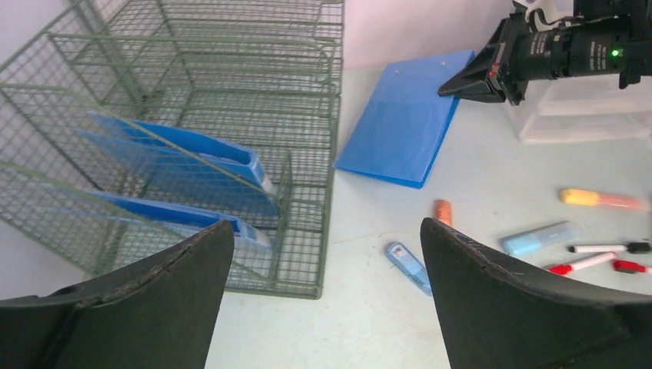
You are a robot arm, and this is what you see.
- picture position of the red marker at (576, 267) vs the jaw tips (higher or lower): lower
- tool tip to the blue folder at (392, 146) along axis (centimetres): 27
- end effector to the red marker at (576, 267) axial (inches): 4
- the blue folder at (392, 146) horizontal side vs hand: right
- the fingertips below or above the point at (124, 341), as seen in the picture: above
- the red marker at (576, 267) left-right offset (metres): right: 0.33
